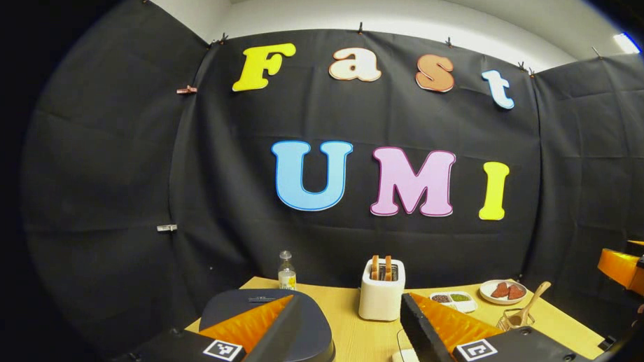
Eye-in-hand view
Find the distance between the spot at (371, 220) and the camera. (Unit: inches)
approx. 33.7 inches
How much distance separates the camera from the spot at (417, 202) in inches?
approx. 32.6 inches
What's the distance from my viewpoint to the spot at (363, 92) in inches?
approx. 35.7 inches
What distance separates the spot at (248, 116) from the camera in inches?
approx. 38.3 inches
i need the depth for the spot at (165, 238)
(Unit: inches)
approx. 32.1 inches
